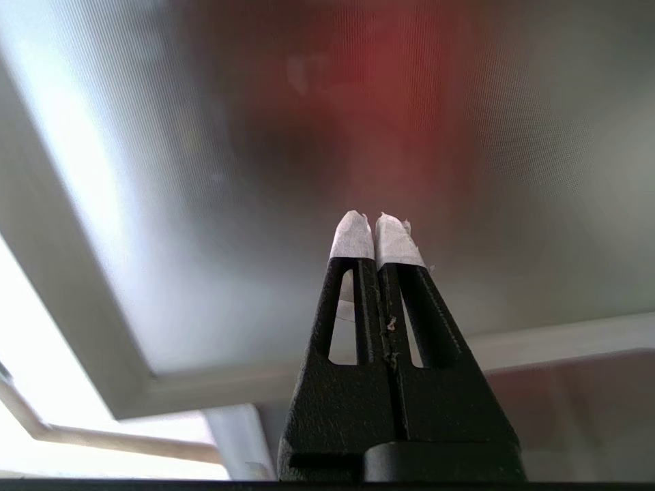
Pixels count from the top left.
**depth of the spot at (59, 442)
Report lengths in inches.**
It's about 44.0 in away.

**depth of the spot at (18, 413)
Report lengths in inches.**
It's about 42.2 in away.

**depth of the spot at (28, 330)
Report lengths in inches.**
It's about 35.3 in away.

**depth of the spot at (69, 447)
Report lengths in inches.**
It's about 43.8 in away.

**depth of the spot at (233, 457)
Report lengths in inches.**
It's about 22.8 in away.

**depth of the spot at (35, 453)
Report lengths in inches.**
It's about 46.1 in away.

